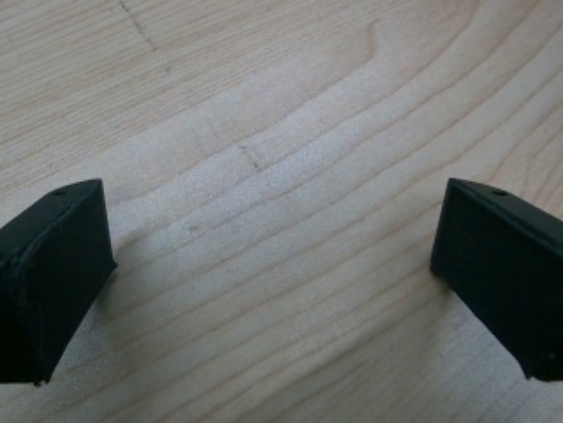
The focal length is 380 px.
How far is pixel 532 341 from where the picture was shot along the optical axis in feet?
0.234

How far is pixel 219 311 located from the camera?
95 mm

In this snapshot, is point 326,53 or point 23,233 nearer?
point 23,233

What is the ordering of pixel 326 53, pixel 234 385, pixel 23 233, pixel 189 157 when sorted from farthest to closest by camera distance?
pixel 326 53
pixel 189 157
pixel 234 385
pixel 23 233

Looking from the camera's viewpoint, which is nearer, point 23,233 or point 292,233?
point 23,233

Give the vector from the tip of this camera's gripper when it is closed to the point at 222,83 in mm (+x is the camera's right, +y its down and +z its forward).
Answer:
(-19, -48, 9)

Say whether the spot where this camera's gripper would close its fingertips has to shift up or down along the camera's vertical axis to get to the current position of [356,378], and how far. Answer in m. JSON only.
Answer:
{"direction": "down", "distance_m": 0.033}

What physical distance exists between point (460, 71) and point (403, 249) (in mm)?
69

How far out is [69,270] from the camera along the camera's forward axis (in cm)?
7.0

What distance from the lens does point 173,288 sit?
95 millimetres

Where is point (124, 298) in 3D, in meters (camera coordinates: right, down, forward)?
(-0.040, 0.022, 0.093)

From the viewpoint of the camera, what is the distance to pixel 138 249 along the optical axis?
0.098 m

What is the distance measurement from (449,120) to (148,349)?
0.111 meters

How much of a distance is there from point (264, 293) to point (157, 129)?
59 mm

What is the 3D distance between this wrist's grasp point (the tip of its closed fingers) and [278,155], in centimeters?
2.3

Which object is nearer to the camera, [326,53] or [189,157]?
[189,157]

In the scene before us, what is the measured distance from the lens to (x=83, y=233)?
2.96 inches

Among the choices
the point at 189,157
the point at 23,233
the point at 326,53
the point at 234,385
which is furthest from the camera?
the point at 326,53

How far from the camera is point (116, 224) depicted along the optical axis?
0.100 metres

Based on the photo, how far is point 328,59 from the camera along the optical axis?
13.0 centimetres

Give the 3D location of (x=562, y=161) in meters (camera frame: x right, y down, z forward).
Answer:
(0.084, -0.015, 0.123)

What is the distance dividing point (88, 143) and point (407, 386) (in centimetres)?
10.8

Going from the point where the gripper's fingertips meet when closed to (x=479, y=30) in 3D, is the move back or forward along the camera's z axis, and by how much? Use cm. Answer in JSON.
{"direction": "forward", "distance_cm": 2.9}

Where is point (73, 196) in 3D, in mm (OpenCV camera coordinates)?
(-44, -3, 76)

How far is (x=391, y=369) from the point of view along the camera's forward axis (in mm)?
94

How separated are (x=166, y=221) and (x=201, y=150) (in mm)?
24

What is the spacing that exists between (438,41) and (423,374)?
0.110 metres
